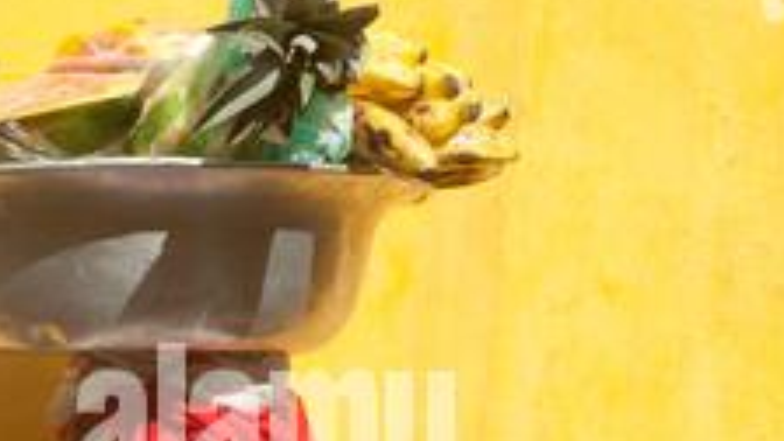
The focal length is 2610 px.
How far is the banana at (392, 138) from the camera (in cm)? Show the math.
Endpoints: (355, 109), (438, 166)
Real size ≈ 11.0 cm
Size in the image = sqrt((438 - 355)^2 + (166 - 109)^2) = 101 px
Depth = focal length * real size / size in the image = 2610 * 11.0 / 101 = 284.3 cm
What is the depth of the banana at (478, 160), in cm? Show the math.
Endpoints: (427, 179), (518, 149)
Real size ≈ 10.8 cm
Size in the image = sqrt((518 - 427)^2 + (179 - 149)^2) = 96 px
Depth = focal length * real size / size in the image = 2610 * 10.8 / 96 = 293.6 cm
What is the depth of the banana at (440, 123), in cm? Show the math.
Endpoints: (407, 113), (481, 113)
Real size ≈ 8.3 cm
Size in the image = 481 - 407 = 74 px
Depth = focal length * real size / size in the image = 2610 * 8.3 / 74 = 292.7 cm
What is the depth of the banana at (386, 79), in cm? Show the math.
Endpoints: (353, 83), (421, 83)
Real size ≈ 7.5 cm
Size in the image = 421 - 353 = 68 px
Depth = focal length * real size / size in the image = 2610 * 7.5 / 68 = 287.9 cm
